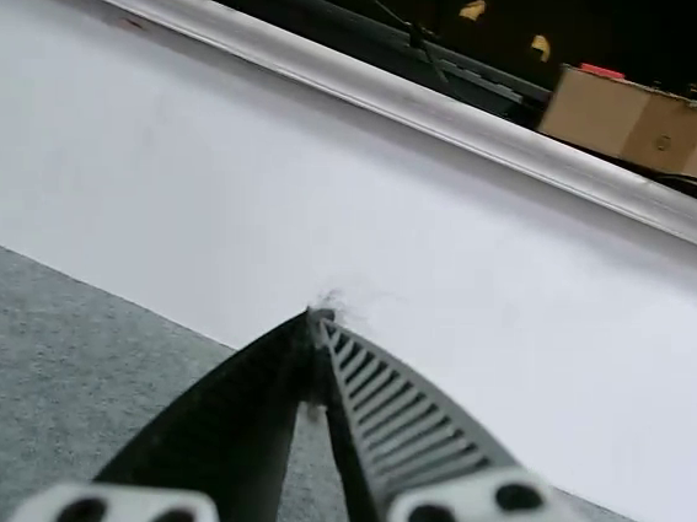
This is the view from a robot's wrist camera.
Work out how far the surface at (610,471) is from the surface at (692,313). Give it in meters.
roughly 0.151 m
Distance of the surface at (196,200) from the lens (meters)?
Depth: 0.464 m.
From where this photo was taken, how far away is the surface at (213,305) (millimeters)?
Roughly 486 mm from the viewpoint.
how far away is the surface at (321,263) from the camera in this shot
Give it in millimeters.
The surface at (321,263) sits about 466 mm away.
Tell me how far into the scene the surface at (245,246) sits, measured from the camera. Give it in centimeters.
Close to 46.9 cm.
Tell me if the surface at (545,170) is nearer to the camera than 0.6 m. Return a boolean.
true
